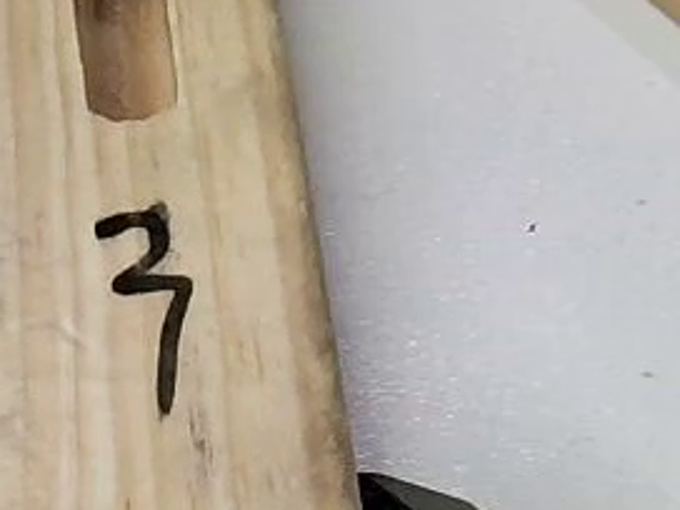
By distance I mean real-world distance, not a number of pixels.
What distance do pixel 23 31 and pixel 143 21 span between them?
0.018m

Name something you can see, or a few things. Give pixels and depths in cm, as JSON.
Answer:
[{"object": "slotted leg", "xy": [151, 276], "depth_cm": 9.2}]

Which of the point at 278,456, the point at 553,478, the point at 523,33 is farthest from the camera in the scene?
the point at 523,33

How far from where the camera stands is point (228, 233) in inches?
3.77

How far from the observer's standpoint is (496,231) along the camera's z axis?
13.3 centimetres

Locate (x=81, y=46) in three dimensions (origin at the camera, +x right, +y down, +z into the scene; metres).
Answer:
(-0.036, -0.029, 0.110)

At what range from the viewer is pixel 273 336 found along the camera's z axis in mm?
89

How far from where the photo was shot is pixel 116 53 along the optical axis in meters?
0.118

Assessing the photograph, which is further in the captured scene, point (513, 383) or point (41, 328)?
point (513, 383)

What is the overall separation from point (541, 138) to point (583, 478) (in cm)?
5.9

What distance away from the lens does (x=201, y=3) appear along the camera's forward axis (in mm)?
115

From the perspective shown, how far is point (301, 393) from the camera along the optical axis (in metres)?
0.085

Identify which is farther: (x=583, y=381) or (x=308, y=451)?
(x=583, y=381)

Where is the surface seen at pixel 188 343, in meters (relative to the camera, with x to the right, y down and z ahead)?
(-0.017, 0.010, 0.087)

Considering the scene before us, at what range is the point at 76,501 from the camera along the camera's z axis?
7.5 cm

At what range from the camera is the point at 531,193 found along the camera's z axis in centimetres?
13.8

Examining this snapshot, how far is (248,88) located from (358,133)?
3.4 cm

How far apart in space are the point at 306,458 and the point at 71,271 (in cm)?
3.7
